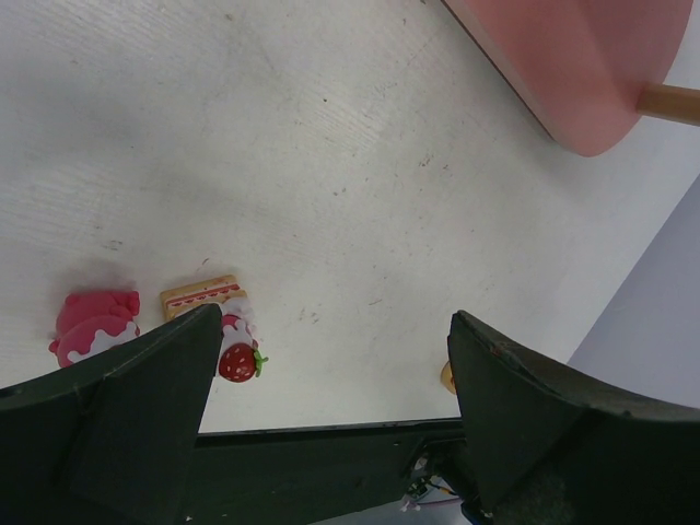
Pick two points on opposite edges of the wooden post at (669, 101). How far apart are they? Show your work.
True size ≈ 3.0 cm
Opposite edges: (667, 119), (672, 86)
Apparent size = √((672 - 667)² + (119 - 86)²) = 33 px
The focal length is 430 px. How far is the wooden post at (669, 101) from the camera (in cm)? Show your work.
Distance = focal length · true size / apparent size = 430 · 3.0 / 33 = 39.1 cm
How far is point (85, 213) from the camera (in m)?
0.21
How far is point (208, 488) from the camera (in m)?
0.37
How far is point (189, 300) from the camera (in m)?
0.26
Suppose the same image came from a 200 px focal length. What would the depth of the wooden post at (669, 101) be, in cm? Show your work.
Distance = focal length · true size / apparent size = 200 · 3.0 / 33 = 18.2 cm
